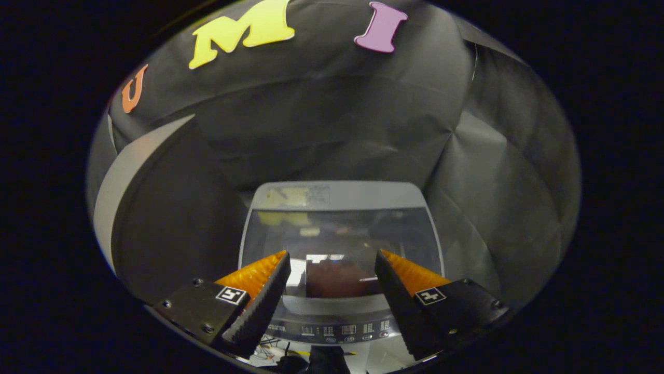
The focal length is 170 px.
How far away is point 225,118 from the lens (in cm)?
35.9

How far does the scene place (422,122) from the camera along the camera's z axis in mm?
445

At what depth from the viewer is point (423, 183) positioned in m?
0.606

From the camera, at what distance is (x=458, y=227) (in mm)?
481

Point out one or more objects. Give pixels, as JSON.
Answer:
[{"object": "washing machine lid", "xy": [340, 244]}]

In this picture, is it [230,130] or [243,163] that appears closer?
[230,130]

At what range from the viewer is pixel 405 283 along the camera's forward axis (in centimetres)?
8.8

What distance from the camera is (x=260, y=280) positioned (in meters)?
0.091

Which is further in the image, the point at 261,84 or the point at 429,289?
the point at 261,84

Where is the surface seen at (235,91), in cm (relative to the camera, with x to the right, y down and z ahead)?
(-25.9, -28.7, 29.3)

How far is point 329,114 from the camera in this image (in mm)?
433

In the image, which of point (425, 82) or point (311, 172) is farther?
point (311, 172)

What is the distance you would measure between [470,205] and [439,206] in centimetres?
14.7

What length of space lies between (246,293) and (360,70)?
0.495m

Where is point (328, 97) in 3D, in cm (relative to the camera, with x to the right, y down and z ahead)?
(-2.3, -28.0, 38.1)

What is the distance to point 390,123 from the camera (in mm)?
477

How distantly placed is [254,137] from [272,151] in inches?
3.28

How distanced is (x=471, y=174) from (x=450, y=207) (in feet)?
0.553
